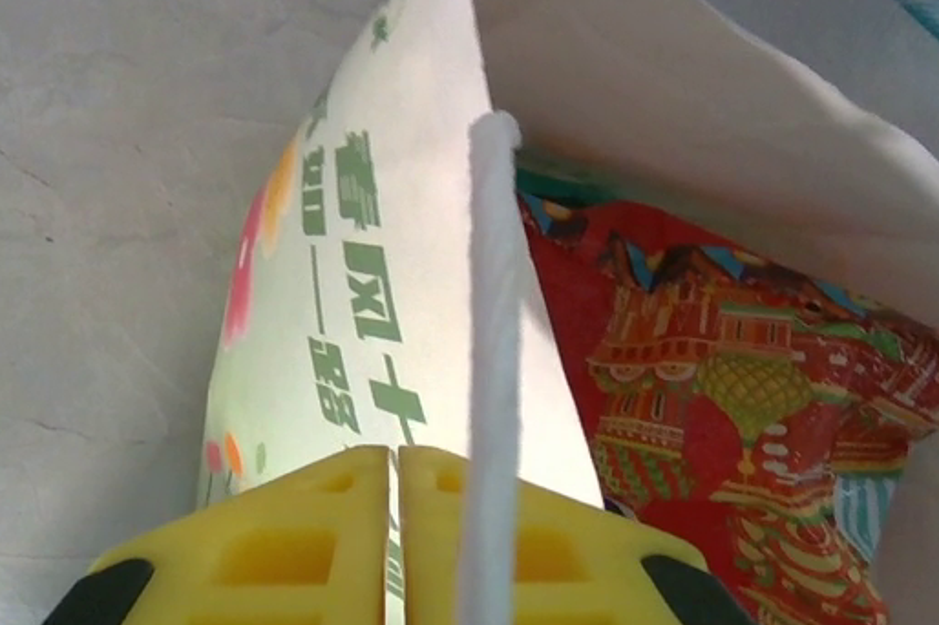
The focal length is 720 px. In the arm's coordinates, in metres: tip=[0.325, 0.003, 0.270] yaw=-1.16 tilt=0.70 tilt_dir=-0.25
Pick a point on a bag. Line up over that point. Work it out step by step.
Bag: at (536, 10)
Where the gripper would land: (126, 335)
Gap right in the picture: about 0.041 m
Gap up in the picture: about 0.077 m
Picture right, in the arm's axes = (cos(yaw), sin(yaw)) = (cos(-1.16), sin(-1.16)) = (0.399, -0.917)
Picture up, in the arm's axes = (-sin(yaw), cos(yaw)) = (0.917, 0.399)
Move = gap right * picture right + gap up * picture up = 0.041 * (0.399, -0.917) + 0.077 * (0.917, 0.399) = (0.087, -0.007) m
New position = tip + move = (0.325, 0.003) + (0.087, -0.007) = (0.412, -0.004) m
Length of the move = sqrt(0.087^2 + (-0.007)^2) = 0.087 m
Lined up before the move (within 0.02 m)? 0.087 >= 0.02, so no
